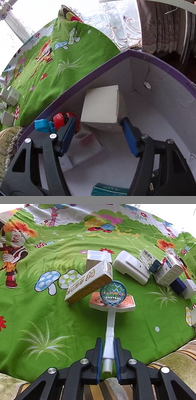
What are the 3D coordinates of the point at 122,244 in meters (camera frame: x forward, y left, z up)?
(0.305, -0.074, 0.187)

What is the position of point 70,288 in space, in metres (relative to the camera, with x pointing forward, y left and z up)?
(0.157, 0.041, 0.021)

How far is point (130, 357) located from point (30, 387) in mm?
83

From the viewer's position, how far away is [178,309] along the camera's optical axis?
19.5 cm

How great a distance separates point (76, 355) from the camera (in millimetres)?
123

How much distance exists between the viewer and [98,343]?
103mm

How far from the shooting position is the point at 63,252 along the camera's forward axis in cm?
24.0

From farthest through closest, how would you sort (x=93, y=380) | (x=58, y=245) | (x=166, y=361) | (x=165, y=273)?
(x=58, y=245) → (x=165, y=273) → (x=166, y=361) → (x=93, y=380)

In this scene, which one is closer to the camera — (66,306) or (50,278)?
(66,306)

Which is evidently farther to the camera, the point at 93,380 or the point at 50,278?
the point at 50,278

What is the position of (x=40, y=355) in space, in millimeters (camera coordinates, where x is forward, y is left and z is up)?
(112, 77, -66)

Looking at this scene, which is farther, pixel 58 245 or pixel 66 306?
pixel 58 245

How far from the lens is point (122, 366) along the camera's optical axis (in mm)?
68

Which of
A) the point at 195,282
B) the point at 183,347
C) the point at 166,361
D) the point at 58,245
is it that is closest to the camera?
the point at 166,361

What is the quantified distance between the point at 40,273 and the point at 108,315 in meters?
0.157

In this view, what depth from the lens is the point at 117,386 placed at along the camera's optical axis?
8.3 centimetres

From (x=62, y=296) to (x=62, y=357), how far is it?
91mm

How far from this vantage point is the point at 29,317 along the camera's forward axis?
0.129 m

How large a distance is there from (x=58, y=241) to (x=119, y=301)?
0.912 ft

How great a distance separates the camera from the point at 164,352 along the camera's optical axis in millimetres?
140

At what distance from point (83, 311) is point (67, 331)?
3.7cm

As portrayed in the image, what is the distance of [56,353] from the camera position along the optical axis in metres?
0.119

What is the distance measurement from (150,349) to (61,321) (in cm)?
14.2
